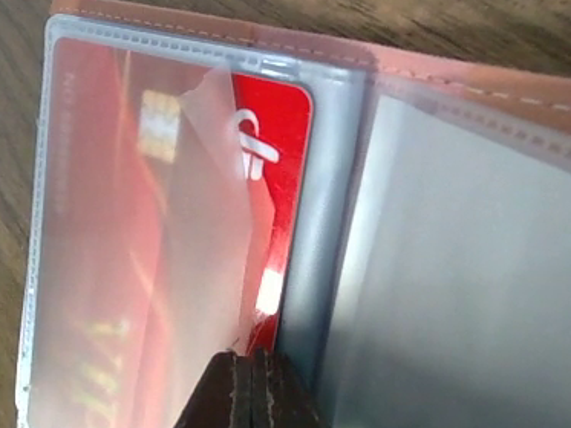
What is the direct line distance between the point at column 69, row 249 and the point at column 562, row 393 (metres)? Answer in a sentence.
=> Between the point at column 69, row 249 and the point at column 562, row 393, the distance is 0.095 metres.
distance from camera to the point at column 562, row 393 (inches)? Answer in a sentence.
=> In camera coordinates, the point at column 562, row 393 has a depth of 2.6 inches.
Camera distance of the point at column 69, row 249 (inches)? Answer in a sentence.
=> The distance from the camera to the point at column 69, row 249 is 4.9 inches.
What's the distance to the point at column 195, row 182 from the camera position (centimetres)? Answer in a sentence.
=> The camera sees the point at column 195, row 182 at a depth of 9.8 centimetres.
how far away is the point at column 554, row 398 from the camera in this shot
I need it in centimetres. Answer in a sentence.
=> The z-distance from the camera to the point at column 554, row 398 is 6.5 centimetres.
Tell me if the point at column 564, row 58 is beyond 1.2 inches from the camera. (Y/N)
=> Y
